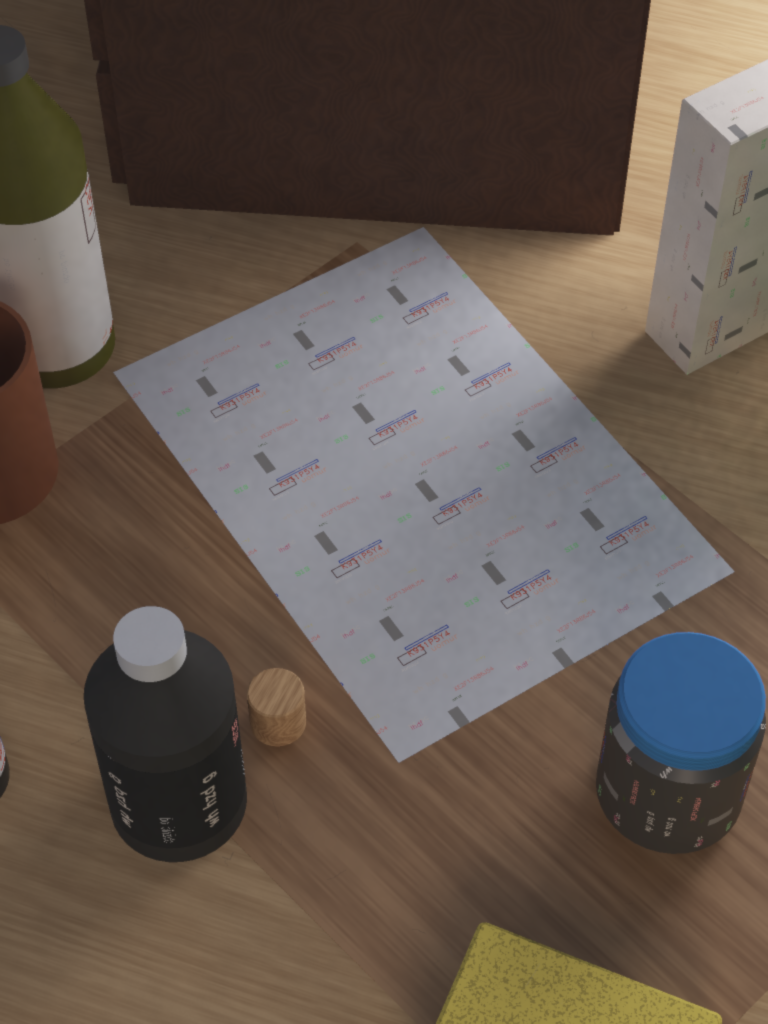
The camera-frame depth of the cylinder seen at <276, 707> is 954 mm.
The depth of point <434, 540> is 1048 mm.
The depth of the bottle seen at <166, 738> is 853 mm.
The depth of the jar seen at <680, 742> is 868 mm.
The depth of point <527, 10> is 1049 mm.
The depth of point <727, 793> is 896 mm.
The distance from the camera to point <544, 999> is 866 mm.
